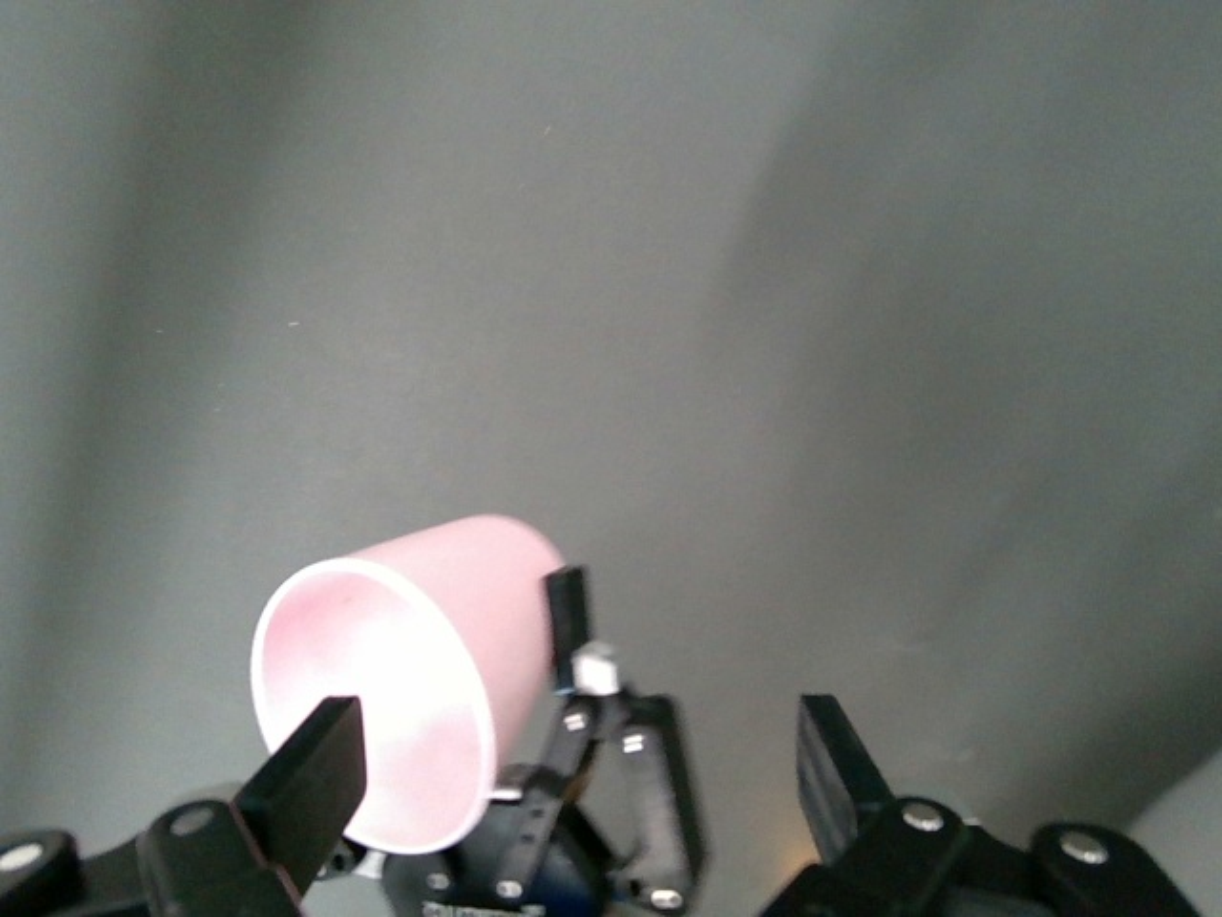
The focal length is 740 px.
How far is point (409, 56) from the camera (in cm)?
50.3
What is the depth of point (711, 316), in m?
0.57
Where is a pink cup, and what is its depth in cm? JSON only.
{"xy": [409, 648], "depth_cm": 24.0}
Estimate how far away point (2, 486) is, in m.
0.63
